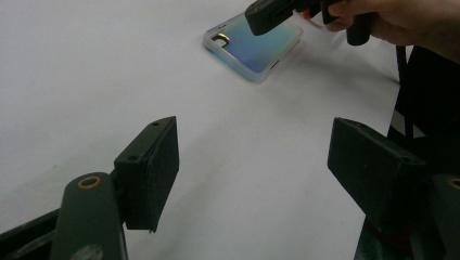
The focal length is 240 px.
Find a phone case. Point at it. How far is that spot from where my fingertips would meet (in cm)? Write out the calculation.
Where the fingertips would meet: pixel (251, 134), depth ~ 11.2 cm
Phone case: pixel (250, 52), depth ~ 26.3 cm
Forward = object depth - fingertip depth = 26.3 - 11.2 = 15.1 cm
Right of the fingertips ~ 1.2 cm
Down from the fingertips ~ -8.9 cm
Straight-line distance = sqrt(forward**2 + right**2 + down**2) = sqrt(15.1**2 + 1.2**2 + (-8.9)**2) = 17.6 cm
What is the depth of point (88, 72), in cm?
18.0
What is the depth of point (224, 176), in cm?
17.1
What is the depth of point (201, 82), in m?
0.21
